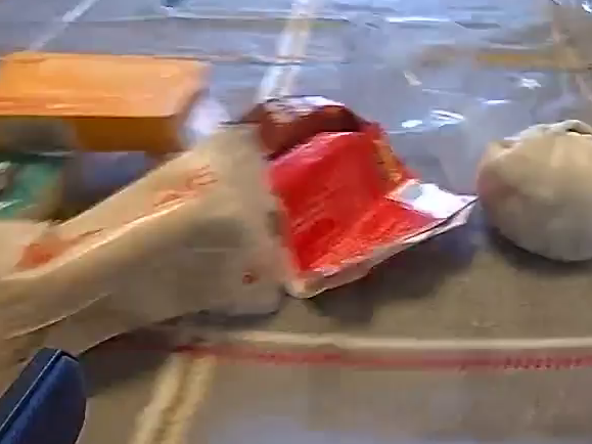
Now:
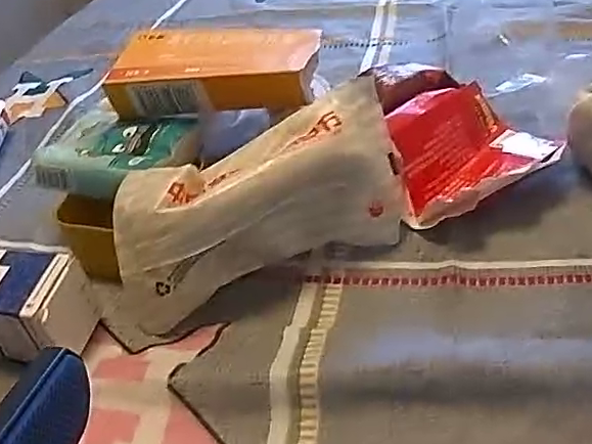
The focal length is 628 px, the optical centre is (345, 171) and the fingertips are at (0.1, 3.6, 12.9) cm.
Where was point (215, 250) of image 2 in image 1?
[72, 318]
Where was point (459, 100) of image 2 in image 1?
[357, 147]
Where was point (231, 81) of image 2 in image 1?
[99, 122]
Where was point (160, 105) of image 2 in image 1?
[29, 141]
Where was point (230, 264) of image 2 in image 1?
[93, 328]
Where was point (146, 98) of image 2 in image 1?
[13, 133]
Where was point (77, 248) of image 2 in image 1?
out of view
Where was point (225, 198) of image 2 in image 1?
[82, 263]
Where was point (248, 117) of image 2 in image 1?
[123, 158]
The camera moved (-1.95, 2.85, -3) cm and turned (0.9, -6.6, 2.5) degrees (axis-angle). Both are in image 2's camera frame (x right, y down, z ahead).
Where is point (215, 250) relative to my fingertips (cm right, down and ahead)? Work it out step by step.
Same point in image 1: (72, 318)
Lens distortion: too large to triangulate
Depth by eye: about 24.7 cm
Right of the camera = (x - centre x) * depth / focal length = (215 - 345) * 24.7 / 628 = -5.1 cm
Down from the camera = (y - centre y) * depth / focal length = (250 - 171) * 24.7 / 628 = 3.1 cm
Offset = (right, down, depth) - fingertips = (-5.1, 3.1, 24.7) - (0.1, 3.6, 12.9) = (-5.2, -0.5, 11.8) cm
Between the fingers? no
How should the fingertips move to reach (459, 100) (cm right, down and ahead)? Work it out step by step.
Same point in image 1: (357, 147)
Lens distortion: small
With the camera's turn undone = (357, 147) rotated by (-0.9, 6.6, -2.5) degrees = (429, 155)
Disparity in y = 155 - 100 = 55 px
Pixels from centre = 155 - 171 = -16 px
Depth = (focal length * move down - pixels from centre * move ahead) / disparity = (628 * 2.85 - (-16) * (-3)) / 55 = (1789.8 - 48) / 55 = 1741.8 / 55 = 31.7 cm
Right of the camera = (x - centre x) * depth / focal length = (459 - 345) * 31.7 / 628 = 5.8 cm
Down from the camera = (y - centre y) * depth / focal length = (100 - 171) * 31.7 / 628 = -3.6 cm
Offset = (right, down, depth) - fingertips = (5.8, -3.6, 31.7) - (0.1, 3.6, 12.9) = (5.7, -7.2, 18.8) cm
Between the fingers? no
